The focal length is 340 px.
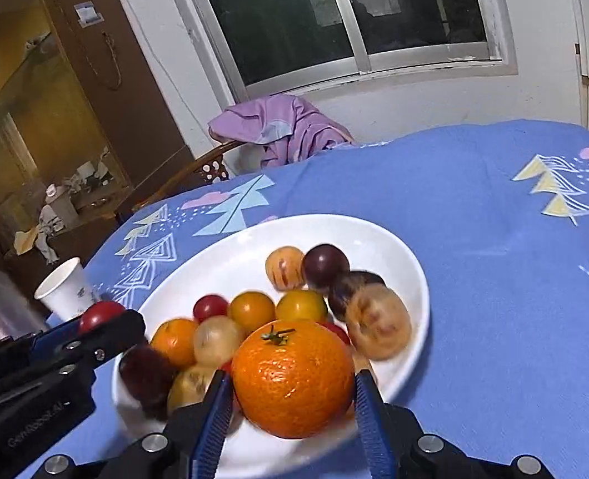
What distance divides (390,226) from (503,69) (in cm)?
114.1

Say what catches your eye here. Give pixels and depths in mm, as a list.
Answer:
- orange (293, 379): 99 mm

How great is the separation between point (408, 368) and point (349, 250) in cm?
14.7

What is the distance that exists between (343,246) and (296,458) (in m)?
0.197

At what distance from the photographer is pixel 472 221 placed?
30.2 cm

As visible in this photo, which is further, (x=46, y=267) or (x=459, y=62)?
(x=46, y=267)

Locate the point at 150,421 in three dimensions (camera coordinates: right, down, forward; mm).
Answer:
(-104, 126, 202)

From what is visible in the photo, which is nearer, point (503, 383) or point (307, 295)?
point (503, 383)

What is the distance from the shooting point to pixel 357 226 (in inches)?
11.74

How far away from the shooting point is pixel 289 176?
496 millimetres

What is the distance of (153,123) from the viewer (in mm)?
1246

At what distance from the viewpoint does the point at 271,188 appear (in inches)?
19.07

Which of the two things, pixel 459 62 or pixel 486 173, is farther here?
pixel 459 62

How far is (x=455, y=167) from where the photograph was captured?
38.8cm

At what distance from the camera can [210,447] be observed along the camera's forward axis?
0.255 ft

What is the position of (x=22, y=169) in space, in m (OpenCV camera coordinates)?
(-1.383, -0.423, 1.327)

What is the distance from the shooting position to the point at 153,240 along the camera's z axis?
0.505m

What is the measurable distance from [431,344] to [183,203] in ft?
1.591
